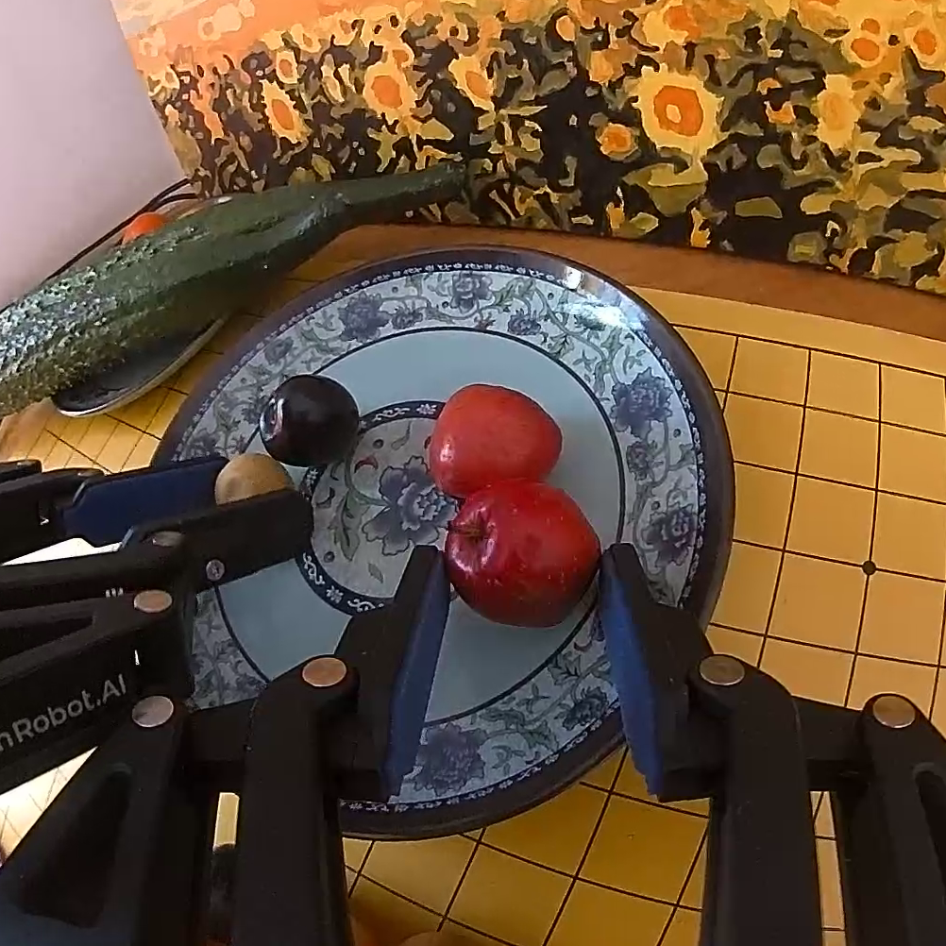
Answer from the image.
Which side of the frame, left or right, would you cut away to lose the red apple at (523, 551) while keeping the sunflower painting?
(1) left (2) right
1
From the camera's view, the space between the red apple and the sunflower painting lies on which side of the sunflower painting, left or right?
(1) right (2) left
2
